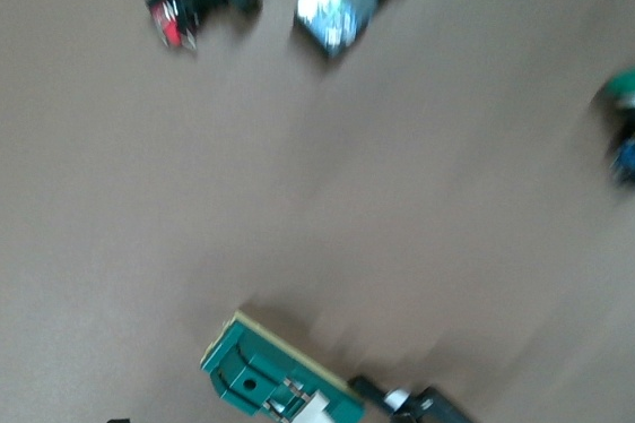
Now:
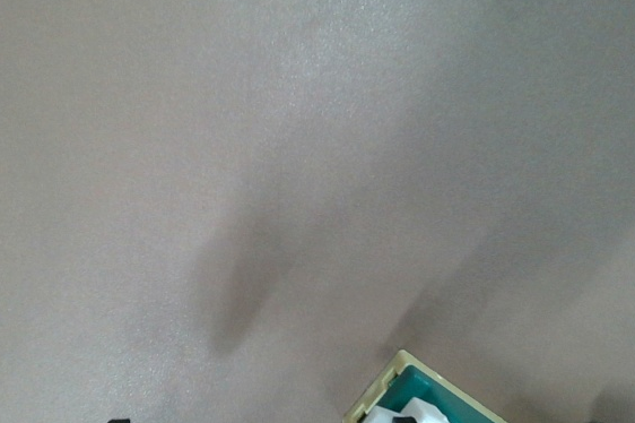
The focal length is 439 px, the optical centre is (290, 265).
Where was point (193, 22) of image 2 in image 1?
[102, 112]
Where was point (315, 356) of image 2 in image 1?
[184, 314]
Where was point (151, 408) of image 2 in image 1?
[82, 347]
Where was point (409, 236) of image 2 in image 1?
[238, 243]
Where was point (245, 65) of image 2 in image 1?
[136, 140]
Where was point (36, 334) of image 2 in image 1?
[4, 300]
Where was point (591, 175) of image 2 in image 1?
[340, 211]
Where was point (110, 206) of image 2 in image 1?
[52, 221]
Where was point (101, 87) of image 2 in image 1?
[44, 149]
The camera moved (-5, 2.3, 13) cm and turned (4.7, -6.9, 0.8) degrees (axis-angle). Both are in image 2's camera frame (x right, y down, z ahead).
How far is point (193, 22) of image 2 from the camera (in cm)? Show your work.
Match in image 1: (102, 112)
Lens distortion: small
With the camera's turn undone = (102, 112) rotated by (-4.7, 6.9, -0.8) degrees = (164, 159)
Disparity in y = 159 − 22 = 137 px
Pixels from centre = 159 − 265 = -106 px
Depth = (focal length × move down − pixels from centre × move ahead) / disparity = (439 × 2.3 − (-106) × 13) / 137 = (1009.7 − (-1378)) / 137 = 2387.7 / 137 = 17.4 cm
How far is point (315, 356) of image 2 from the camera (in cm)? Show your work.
Match in image 1: (184, 314)
Lens distortion: small
With the camera's turn undone = (184, 314) rotated by (-4.7, 6.9, -0.8) degrees = (239, 351)
Disparity in x = 239 − 315 = -76 px
Pixels from centre = 239 − 290 = -51 px
Depth = (focal length × move right − pixels from centre × move ahead) / disparity = (439 × (-5) − (-51) × 13) / (-76) = (-2195 − (-663)) / (-76) = -1532 / (-76) = 20.2 cm
